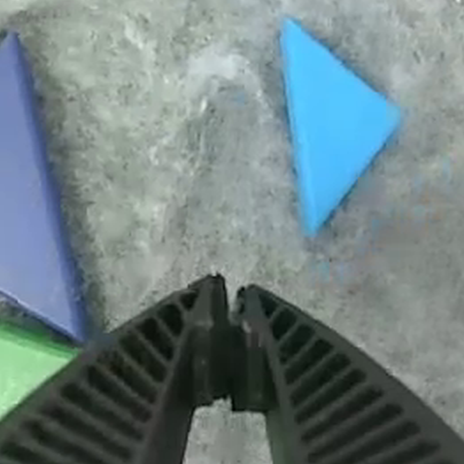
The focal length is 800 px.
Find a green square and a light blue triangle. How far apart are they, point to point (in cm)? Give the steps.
Green square: at (7, 362), depth ~ 16.4 cm
Light blue triangle: at (340, 123), depth ~ 17.7 cm
Offset across the image ~ 8.5 cm
Depth offset = 17.7 - 16.4 = 1.3 cm
Distance = sqrt(offset across the image**2 + depth offset**2) = sqrt(8.5**2 + 1.3**2) = 8.6 cm
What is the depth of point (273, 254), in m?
0.181
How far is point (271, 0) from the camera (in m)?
0.184
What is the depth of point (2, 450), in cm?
8.9
